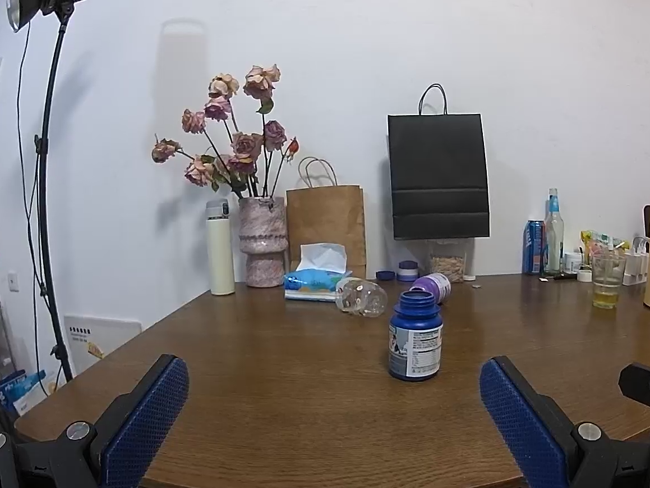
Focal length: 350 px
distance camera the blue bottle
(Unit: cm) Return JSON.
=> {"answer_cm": 37.0}
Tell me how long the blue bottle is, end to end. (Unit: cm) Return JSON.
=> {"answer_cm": 10.6}
